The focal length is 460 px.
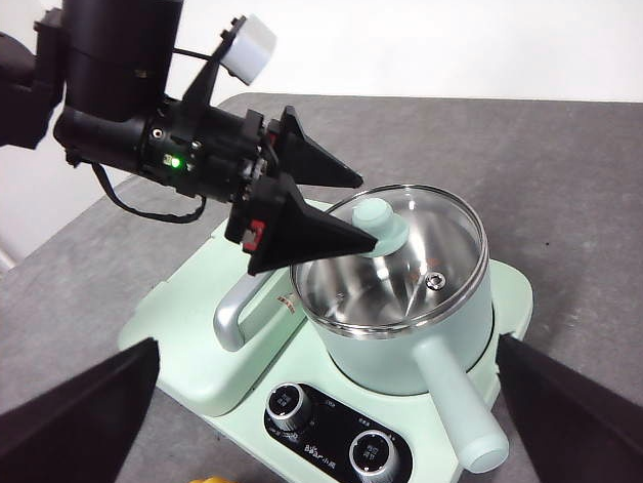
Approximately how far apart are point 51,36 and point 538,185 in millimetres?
524

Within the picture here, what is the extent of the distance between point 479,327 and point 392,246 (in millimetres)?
92

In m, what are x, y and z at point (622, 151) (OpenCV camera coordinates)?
(0.369, -0.111, 0.565)

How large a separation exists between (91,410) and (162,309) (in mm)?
409

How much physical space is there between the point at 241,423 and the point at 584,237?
39.5 centimetres

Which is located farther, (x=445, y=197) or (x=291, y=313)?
(x=291, y=313)

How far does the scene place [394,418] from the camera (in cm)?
35.8

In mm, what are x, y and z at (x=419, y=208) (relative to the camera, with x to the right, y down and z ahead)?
(81, -27, 379)

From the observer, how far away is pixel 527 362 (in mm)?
103

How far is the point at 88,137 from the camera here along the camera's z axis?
0.872 ft

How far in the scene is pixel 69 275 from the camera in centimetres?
75.2

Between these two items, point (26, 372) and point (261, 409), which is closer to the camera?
point (261, 409)

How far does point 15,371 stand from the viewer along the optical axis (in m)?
0.62

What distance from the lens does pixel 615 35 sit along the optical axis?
1.919 ft

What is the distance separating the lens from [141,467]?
1.515 ft

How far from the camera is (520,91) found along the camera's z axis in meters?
0.71

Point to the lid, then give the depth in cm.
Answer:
(397, 262), 34.2 cm

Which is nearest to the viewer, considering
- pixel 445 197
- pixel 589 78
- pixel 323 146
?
pixel 445 197
